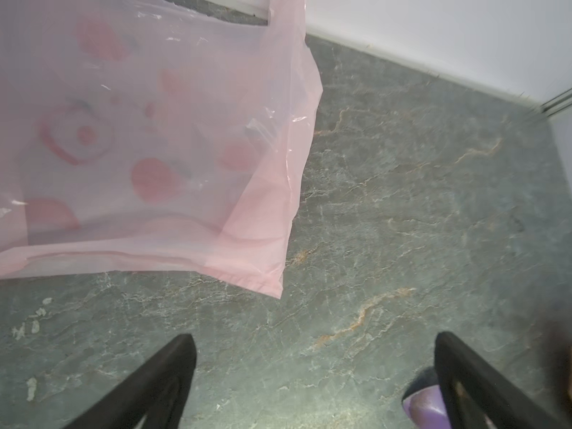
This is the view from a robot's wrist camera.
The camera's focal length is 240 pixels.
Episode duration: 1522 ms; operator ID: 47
Q1. What distance is the bag seen at column 148, row 130 from the camera at? Answer in a sentence.
A1. The distance from the camera to the bag seen at column 148, row 130 is 30.6 cm.

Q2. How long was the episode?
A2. The episode lasted 1522 ms.

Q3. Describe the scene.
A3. A translucent pink plastic bag with reddish round shapes on it lies on a grey-green, marble-like surface with tan veins. Two dark, blurry gripper fingers reach in from the bottom edge, and a purple object is partly hidden near the right one. A white wall or panel runs along the top right.

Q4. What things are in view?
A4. A pink translucent plastic bag, a partly hidden purple object, two dark gripper fingers and a grey veined surface are in view.

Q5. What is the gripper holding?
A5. The gripper doesn't appear to be holding anything between its fingers.

